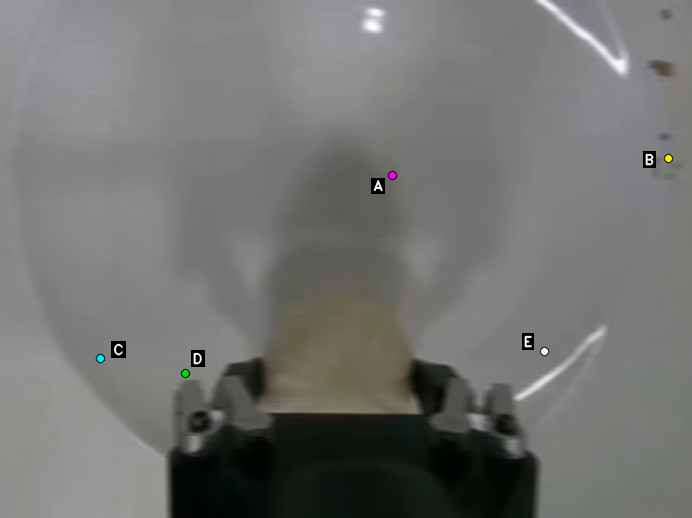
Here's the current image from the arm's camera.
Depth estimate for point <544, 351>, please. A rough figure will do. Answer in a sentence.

Its depth is about 27 cm.

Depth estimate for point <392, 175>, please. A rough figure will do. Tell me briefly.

Somewhere near 26 cm.

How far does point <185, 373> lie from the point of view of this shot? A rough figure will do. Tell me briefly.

Roughly 24 cm from the viewpoint.

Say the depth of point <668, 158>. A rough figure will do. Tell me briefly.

Depth: 29 cm.

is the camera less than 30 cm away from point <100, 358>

yes

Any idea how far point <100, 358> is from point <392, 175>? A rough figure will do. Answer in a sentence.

I get 18 cm.

